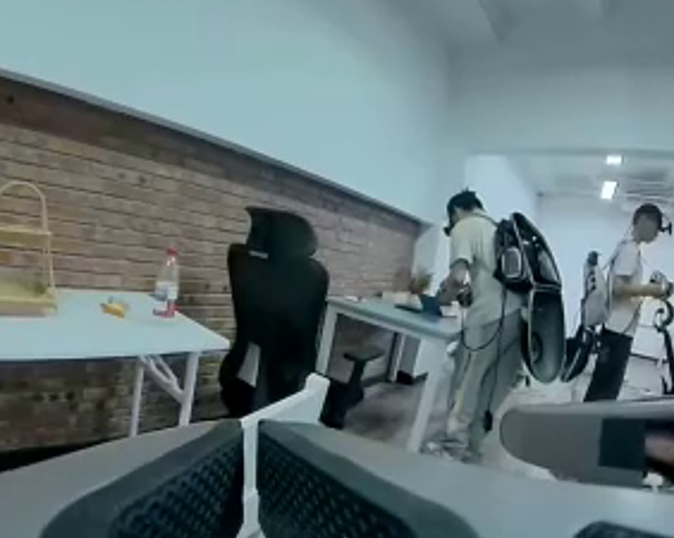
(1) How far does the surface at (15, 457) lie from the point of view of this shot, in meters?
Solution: 0.947m.
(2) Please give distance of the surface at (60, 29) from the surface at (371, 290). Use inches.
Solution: 96.5in.
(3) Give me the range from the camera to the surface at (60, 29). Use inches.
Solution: 30.2in.
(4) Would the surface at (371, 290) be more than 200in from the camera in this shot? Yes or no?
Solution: No.
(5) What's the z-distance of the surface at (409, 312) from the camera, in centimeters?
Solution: 235.5cm.
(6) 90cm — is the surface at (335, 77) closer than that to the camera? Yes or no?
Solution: No.
